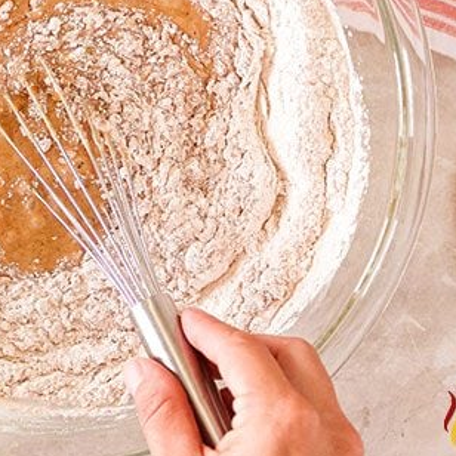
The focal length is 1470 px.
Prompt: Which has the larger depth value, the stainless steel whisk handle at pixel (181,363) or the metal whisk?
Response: Probably the metal whisk.

